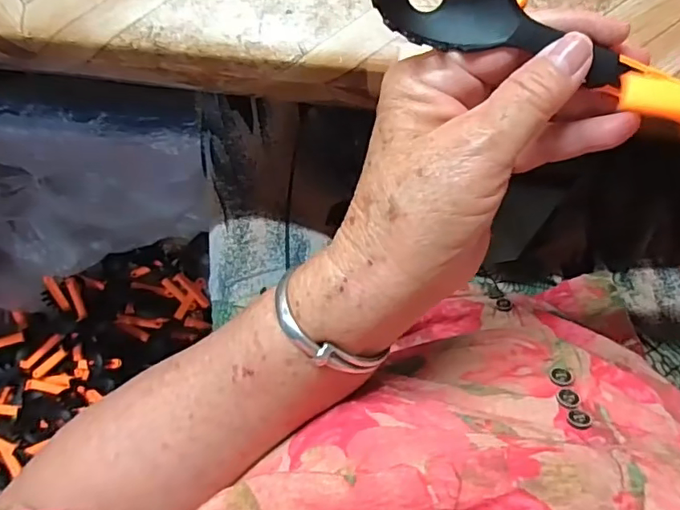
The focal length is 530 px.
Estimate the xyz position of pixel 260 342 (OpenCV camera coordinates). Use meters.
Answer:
(-0.030, 0.033, 0.221)

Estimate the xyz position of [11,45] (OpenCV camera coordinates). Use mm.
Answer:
(-171, -111, 284)

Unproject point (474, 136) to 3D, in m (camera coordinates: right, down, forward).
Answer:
(0.046, -0.041, 0.173)

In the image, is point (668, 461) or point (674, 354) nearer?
point (668, 461)

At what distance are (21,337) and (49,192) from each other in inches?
13.51

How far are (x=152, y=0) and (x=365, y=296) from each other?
0.19 meters

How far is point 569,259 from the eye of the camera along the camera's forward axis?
42.6 centimetres

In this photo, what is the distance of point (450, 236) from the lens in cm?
18.4

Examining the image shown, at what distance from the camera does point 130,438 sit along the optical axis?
0.25 metres

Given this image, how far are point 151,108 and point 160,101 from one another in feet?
0.05

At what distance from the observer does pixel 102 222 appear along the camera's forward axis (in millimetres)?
851

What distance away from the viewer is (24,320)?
39.68 inches

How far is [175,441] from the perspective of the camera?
0.24m

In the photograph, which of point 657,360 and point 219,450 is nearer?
point 219,450

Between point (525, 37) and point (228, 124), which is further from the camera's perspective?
point (228, 124)

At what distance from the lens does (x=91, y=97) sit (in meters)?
0.56

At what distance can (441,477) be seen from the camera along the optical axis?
192 millimetres

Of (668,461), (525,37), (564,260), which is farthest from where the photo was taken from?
(564,260)

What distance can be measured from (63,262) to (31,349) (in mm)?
205

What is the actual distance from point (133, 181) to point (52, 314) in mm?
412

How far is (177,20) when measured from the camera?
261 mm

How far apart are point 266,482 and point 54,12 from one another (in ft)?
0.80

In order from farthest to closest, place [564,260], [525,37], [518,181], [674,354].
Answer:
[518,181]
[564,260]
[674,354]
[525,37]
